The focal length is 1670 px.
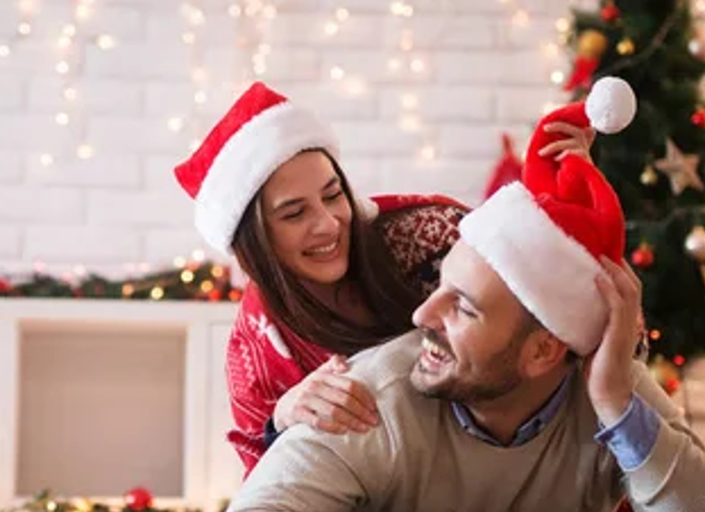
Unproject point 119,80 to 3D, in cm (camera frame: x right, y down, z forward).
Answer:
(-68, -52, 488)

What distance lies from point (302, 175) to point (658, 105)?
2.03 meters

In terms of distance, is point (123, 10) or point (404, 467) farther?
point (123, 10)

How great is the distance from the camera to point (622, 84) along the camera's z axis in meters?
2.01

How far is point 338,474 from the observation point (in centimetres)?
202

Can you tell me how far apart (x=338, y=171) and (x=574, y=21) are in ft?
6.68

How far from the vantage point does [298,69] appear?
4950mm

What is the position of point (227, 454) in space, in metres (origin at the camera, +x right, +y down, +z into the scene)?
(-0.32, 0.51, 4.32)

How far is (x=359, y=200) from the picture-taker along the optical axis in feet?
8.79

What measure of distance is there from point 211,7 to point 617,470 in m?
3.10

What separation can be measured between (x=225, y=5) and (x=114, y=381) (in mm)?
1160

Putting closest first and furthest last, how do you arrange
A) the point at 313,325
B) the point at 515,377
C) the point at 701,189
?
1. the point at 515,377
2. the point at 313,325
3. the point at 701,189

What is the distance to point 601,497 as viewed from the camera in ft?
7.01

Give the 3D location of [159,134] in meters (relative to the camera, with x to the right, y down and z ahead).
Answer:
(-0.56, -0.35, 4.87)

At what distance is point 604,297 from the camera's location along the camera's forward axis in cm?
195

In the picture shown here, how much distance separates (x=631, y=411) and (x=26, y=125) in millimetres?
3246

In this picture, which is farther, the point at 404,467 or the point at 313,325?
the point at 313,325

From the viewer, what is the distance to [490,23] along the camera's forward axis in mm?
5013

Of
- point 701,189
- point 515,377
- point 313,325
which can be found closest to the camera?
point 515,377

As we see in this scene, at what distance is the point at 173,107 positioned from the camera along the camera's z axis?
488 centimetres

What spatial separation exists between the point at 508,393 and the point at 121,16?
3.14 m

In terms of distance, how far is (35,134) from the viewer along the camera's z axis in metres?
4.83

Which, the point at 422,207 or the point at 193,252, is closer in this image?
the point at 422,207
